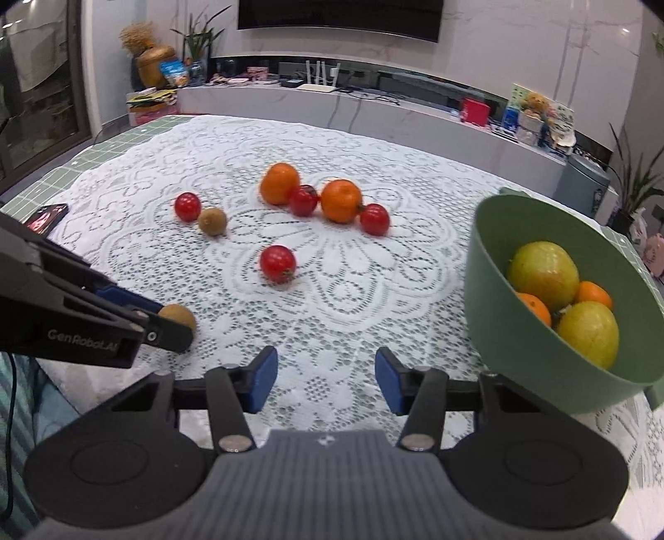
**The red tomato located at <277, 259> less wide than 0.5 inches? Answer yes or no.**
No

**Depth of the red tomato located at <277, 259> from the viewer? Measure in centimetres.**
The depth is 23.3 centimetres.

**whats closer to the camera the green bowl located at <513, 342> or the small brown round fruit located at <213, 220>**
The green bowl is closer.

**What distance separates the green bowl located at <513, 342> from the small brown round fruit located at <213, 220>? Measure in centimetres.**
I get 25.4 centimetres.

